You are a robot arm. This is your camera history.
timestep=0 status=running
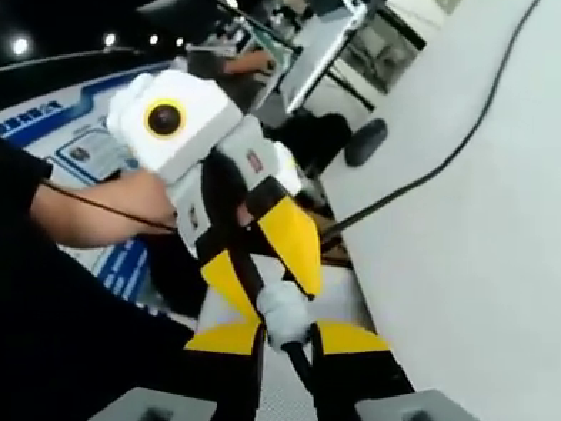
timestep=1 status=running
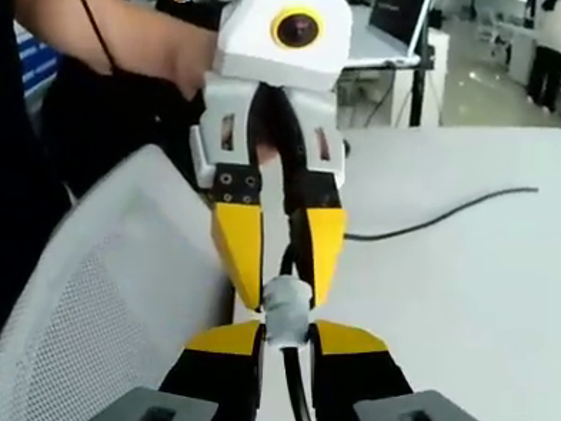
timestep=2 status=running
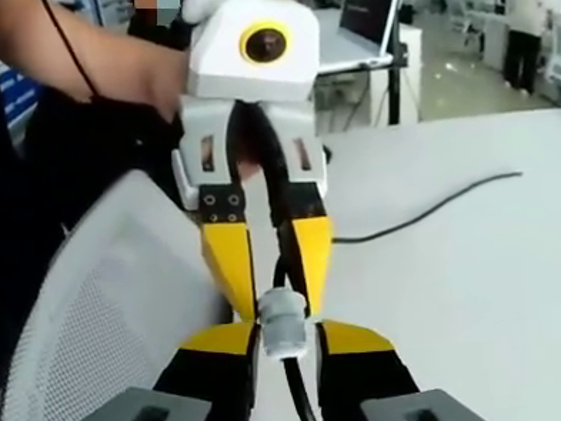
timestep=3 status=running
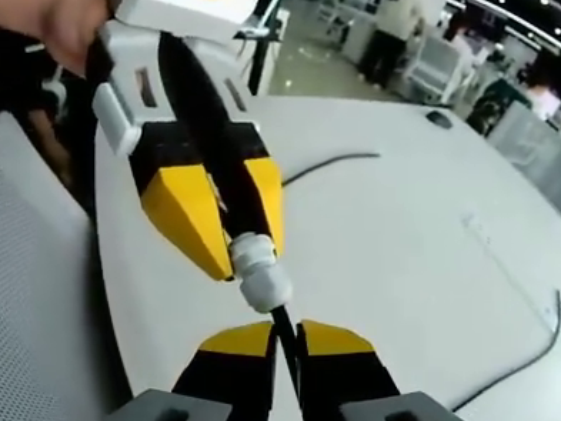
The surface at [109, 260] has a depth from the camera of 28.2 cm.
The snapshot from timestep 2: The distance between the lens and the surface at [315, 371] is 26.3 cm.
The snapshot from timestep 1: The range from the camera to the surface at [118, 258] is 25.3 cm.
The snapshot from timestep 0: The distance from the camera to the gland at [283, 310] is 11.7 cm.
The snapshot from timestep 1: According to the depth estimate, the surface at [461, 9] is 353.2 cm from the camera.
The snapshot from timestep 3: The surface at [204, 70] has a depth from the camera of 14.5 cm.
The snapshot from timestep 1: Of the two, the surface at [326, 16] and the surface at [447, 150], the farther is the surface at [447, 150].
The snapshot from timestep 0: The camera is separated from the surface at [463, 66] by 36.7 cm.
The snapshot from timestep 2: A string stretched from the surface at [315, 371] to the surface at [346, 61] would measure 50.8 cm.
